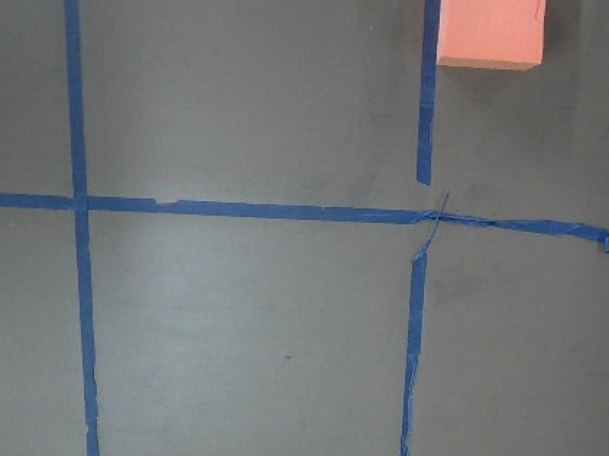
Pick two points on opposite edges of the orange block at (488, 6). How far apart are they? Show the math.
Physical size ≈ 5.9 cm
Opposite edges: (442, 3), (544, 11)
Size in the image = √((544 − 442)² + (11 − 3)²) = 102 px
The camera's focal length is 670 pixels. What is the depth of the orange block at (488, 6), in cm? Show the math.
Distance from the camera = focal length × physical size / size in the image = 670 × 5.9 / 102 = 38.8 cm
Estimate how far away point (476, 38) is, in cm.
39.1
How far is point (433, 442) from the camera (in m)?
0.511
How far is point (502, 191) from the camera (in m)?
0.466
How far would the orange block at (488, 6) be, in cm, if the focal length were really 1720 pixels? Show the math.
Distance from the camera = focal length × physical size / size in the image = 1720 × 5.9 / 102 = 99.5 cm
